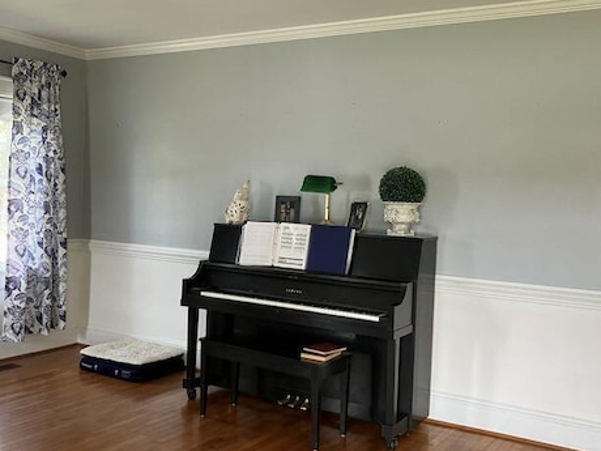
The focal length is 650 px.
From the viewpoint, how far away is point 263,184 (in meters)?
4.53

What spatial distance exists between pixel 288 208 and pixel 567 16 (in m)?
1.93

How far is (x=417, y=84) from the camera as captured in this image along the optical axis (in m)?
3.96

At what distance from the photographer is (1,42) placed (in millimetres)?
4577

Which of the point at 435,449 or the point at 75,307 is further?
the point at 75,307

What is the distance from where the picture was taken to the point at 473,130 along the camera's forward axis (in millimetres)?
3816

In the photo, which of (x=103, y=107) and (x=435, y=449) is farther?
(x=103, y=107)

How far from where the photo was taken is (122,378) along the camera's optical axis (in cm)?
442

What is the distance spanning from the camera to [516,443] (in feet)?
12.0

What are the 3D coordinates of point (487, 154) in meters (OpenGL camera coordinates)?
(1.07, 0.40, -3.77)

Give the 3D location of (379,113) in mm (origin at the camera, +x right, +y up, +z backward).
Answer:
(491, 702, -4082)

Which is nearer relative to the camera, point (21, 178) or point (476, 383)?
point (476, 383)

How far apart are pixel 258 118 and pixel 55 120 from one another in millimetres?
1647

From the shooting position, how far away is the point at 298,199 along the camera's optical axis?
417cm

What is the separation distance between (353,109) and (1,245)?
275cm

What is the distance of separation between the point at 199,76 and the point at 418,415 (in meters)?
2.79

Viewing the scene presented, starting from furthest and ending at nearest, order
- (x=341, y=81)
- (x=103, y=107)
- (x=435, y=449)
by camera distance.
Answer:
(x=103, y=107)
(x=341, y=81)
(x=435, y=449)

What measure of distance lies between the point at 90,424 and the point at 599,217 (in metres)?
2.97

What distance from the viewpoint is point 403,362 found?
12.2 ft

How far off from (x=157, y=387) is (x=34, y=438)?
1070mm

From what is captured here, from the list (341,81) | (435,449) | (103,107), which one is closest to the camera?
(435,449)

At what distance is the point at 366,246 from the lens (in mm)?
3762

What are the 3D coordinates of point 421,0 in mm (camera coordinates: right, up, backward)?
(672, 1254, -3649)
